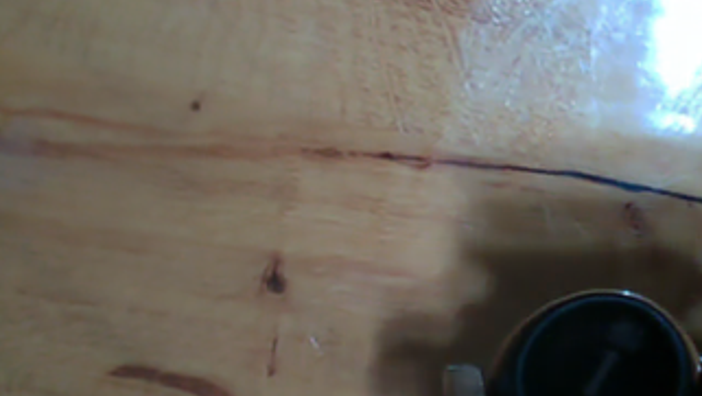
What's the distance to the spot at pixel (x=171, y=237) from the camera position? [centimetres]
46.1 cm
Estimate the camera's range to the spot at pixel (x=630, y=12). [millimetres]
403 mm
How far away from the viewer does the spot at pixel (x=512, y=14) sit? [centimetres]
41.5 cm
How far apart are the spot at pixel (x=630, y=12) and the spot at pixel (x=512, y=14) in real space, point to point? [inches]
1.9 in
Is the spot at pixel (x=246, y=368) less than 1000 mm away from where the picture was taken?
yes
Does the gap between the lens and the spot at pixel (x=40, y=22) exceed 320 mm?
yes
